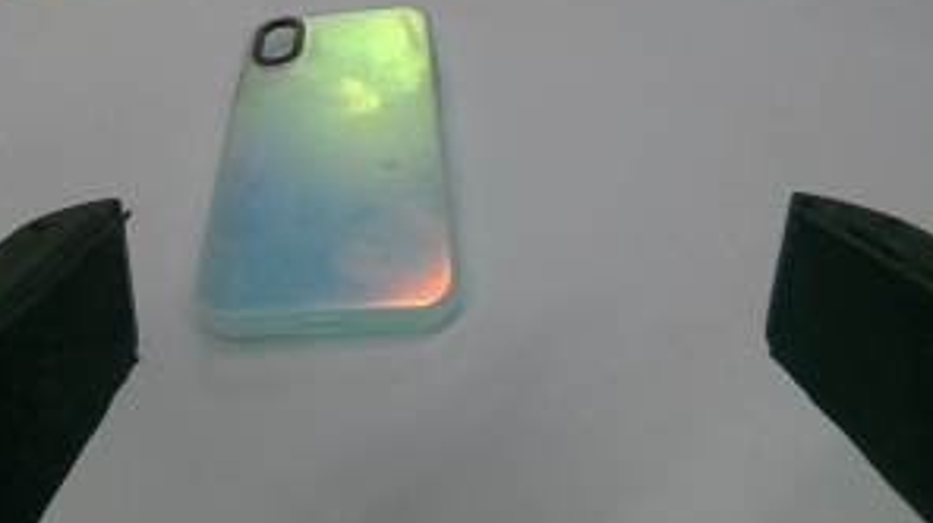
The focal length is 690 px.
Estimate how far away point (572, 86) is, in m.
0.254
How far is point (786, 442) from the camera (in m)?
0.159
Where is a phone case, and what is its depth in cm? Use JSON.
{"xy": [329, 253], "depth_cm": 20.3}
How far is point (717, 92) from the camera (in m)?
0.245
